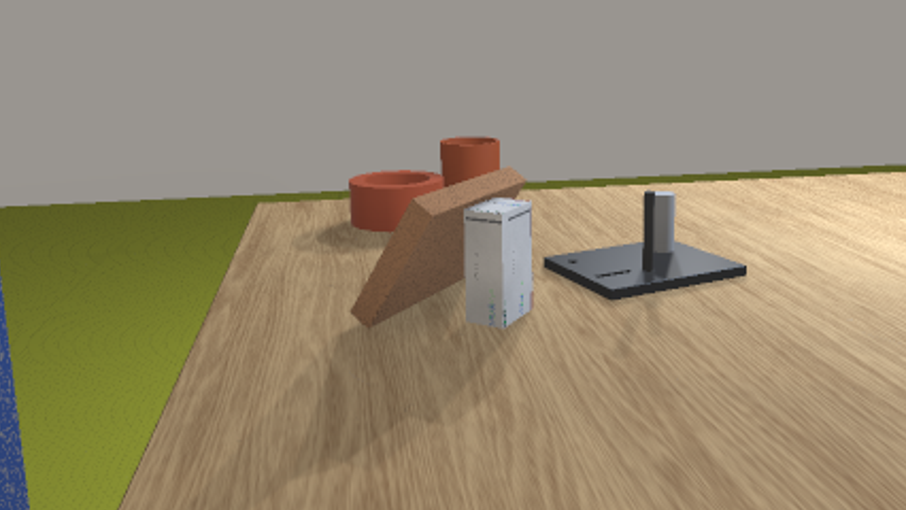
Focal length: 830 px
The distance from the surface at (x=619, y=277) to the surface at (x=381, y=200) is 29.7 cm.
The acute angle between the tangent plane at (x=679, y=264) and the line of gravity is 89°.
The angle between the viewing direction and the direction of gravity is 74°.
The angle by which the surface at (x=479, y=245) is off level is 90°.
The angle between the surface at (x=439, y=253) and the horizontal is 57°.
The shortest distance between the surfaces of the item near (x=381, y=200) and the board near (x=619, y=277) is 18.7 cm.
